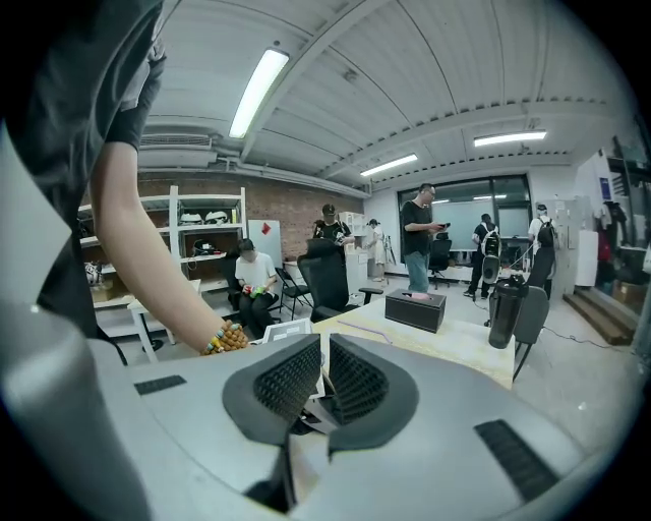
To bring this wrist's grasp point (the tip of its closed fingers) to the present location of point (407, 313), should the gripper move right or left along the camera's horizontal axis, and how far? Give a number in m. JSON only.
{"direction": "right", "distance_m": 0.304}

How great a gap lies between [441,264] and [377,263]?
5.116 feet

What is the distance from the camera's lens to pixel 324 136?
2.258 metres

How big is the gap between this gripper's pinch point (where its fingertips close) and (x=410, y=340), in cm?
46.0

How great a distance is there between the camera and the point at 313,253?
4.577ft

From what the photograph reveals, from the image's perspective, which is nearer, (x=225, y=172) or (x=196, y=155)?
(x=196, y=155)

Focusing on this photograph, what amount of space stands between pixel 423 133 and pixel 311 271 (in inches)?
104.40

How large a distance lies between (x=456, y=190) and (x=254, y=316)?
16.573 feet

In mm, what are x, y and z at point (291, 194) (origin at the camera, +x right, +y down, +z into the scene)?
(-791, -1500, 3396)

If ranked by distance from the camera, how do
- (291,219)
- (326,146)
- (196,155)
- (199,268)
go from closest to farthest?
(196,155) → (199,268) → (326,146) → (291,219)

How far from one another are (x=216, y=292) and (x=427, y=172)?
5.514 metres

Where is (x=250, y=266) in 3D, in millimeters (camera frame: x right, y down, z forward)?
(-867, 83, 1686)

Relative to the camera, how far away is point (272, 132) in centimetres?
201.0

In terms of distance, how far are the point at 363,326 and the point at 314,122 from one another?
2694 millimetres

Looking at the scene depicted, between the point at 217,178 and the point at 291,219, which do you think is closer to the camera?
the point at 217,178

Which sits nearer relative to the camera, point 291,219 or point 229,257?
point 229,257

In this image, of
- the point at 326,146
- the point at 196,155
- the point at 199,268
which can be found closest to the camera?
the point at 196,155

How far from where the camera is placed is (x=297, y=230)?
3.556 metres

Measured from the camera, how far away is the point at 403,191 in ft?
13.632

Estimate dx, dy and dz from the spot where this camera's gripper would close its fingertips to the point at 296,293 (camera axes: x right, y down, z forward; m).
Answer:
(-0.406, 0.445, 2.052)

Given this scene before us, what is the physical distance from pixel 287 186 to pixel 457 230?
438.8 cm

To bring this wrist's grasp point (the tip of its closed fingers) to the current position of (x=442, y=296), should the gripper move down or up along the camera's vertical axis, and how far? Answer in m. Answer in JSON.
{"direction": "down", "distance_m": 0.088}

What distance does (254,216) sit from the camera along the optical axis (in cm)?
289.7

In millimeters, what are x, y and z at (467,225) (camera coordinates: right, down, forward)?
(3582, -848, 3012)

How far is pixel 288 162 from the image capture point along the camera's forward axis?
3038 mm

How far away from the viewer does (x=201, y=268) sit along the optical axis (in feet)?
7.354

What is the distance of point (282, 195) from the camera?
3253 millimetres
